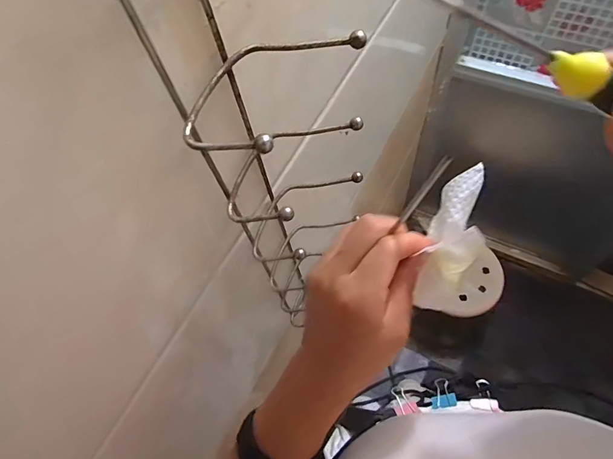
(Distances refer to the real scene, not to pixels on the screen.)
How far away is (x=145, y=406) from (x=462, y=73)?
105.8 cm

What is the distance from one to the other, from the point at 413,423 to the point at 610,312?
1.520 metres

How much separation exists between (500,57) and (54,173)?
1037 mm

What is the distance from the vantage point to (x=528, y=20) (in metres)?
0.903

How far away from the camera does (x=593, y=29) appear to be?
2.817ft

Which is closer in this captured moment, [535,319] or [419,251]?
[419,251]

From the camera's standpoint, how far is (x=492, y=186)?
5.049 ft

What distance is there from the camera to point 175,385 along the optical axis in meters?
0.521

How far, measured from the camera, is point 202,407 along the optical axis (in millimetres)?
539

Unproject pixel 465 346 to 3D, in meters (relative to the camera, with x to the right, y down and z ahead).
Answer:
(0.588, 0.433, 1.483)

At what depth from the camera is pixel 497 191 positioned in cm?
154.9

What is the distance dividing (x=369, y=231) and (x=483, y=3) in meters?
0.917

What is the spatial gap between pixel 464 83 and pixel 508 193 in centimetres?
60.2

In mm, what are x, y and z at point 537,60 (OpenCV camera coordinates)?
(554, -406, 960)

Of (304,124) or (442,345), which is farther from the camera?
(442,345)

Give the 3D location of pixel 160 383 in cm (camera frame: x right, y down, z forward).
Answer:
(-18.5, 19.5, 50.6)

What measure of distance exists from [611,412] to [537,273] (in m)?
0.506

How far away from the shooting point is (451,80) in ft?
3.622

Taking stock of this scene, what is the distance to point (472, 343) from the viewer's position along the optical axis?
58.39 inches

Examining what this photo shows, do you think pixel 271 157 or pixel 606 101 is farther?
pixel 271 157

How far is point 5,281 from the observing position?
29.7 cm

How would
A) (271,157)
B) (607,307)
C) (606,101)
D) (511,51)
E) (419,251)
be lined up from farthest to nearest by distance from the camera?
(607,307)
(511,51)
(271,157)
(419,251)
(606,101)

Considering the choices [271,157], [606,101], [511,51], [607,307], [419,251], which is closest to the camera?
[606,101]
